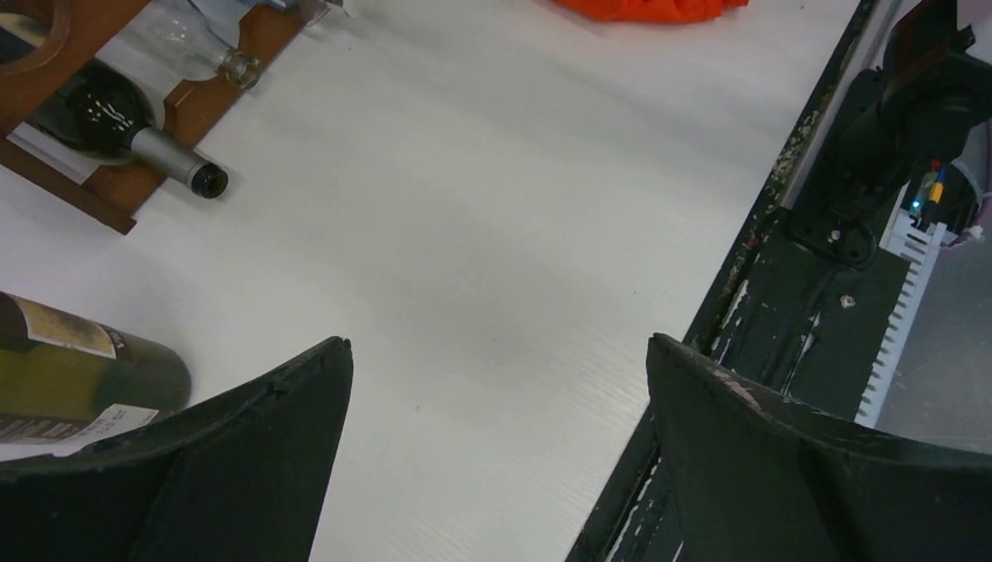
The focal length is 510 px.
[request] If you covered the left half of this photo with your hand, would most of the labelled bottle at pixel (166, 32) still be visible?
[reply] No.
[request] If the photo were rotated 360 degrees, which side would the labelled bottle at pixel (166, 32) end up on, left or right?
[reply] Left.
